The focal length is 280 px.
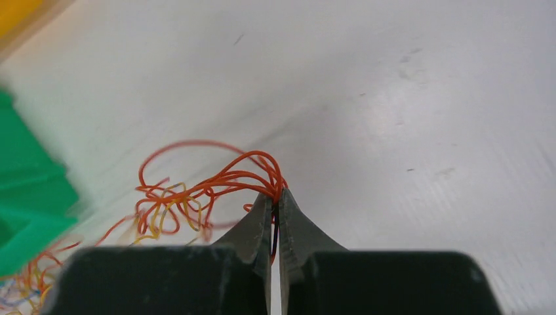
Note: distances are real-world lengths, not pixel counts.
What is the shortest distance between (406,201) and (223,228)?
0.525 feet

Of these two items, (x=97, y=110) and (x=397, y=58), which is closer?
(x=397, y=58)

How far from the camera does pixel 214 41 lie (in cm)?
24.0

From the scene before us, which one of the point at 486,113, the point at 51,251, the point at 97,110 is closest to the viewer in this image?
the point at 486,113

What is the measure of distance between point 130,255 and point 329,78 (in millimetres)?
215

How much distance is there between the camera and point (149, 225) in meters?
0.275

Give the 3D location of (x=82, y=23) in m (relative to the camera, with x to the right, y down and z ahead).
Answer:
(-0.180, -0.124, 0.261)

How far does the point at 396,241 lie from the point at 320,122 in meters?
0.118

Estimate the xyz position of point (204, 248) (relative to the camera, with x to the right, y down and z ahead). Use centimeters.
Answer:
(-0.8, 1.1, 3.2)

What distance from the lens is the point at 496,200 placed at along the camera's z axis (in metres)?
0.212

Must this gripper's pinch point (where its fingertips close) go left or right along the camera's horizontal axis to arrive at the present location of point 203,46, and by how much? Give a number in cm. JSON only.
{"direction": "left", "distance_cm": 6.0}

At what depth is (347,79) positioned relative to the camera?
0.730 feet

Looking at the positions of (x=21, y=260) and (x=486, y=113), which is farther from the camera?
(x=21, y=260)

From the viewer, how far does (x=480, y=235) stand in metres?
0.218

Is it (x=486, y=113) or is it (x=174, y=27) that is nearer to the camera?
(x=486, y=113)

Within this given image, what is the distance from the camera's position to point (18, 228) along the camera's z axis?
0.816 feet

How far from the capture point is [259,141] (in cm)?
24.3

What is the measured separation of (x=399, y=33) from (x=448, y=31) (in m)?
0.035

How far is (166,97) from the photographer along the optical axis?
25.5cm

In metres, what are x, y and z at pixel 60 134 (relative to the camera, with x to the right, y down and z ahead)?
(-0.216, -0.021, 0.281)

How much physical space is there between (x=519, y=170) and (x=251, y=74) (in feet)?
0.726

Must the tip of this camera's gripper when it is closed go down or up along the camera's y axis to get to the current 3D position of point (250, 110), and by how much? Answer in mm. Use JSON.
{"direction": "up", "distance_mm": 57}

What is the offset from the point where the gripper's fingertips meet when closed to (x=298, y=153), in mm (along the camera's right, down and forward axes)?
(21, -20, 88)

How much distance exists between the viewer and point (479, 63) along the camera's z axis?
204mm

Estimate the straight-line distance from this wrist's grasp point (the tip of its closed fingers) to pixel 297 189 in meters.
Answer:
0.095

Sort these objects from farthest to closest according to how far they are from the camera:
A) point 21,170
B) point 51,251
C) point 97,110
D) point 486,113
point 51,251 → point 97,110 → point 21,170 → point 486,113

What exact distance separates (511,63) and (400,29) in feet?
0.271
